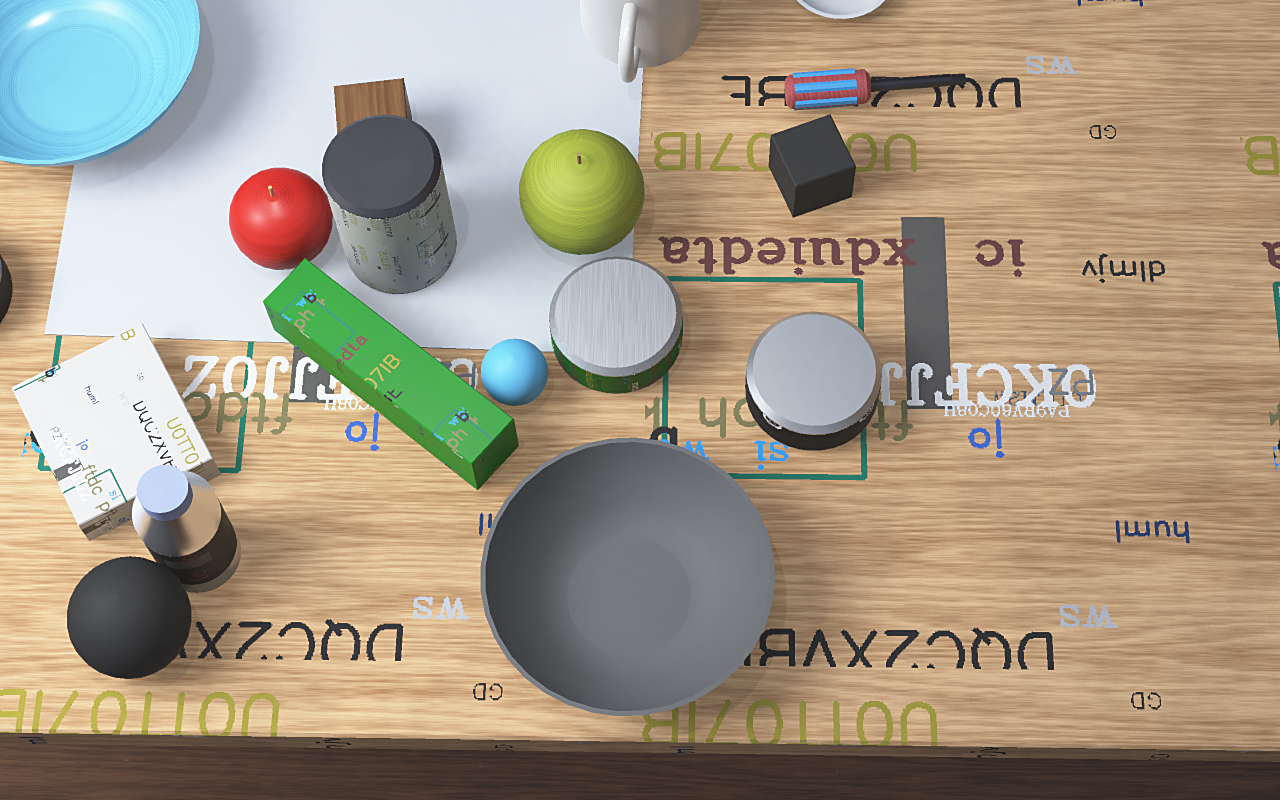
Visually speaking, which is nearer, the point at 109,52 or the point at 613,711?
the point at 613,711

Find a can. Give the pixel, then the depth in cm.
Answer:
[390,203], 134.8 cm

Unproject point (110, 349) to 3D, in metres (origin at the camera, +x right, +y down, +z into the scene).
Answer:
(-0.337, -0.032, 1.403)

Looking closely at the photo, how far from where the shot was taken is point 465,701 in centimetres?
133.3

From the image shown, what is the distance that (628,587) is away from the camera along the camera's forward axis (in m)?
1.36

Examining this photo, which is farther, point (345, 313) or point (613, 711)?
point (345, 313)

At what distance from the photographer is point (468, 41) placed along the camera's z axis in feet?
5.00

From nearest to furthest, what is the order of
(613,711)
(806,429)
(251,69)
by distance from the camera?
1. (613,711)
2. (806,429)
3. (251,69)

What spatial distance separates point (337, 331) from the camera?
1387 mm

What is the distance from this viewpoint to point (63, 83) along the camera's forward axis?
4.964 ft

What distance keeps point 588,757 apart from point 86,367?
2.347ft

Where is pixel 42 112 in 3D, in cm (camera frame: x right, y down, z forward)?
(-40.7, -19.6, 150.4)

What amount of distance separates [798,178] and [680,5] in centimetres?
14.5

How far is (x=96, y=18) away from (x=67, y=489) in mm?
362

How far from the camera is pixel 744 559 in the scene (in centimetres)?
134.0

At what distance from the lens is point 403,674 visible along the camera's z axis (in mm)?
1341

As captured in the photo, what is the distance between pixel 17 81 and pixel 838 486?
629 mm

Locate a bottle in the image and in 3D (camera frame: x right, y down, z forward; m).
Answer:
[186, 528], at (-0.265, 0.075, 1.290)

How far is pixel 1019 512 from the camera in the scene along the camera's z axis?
1376 mm
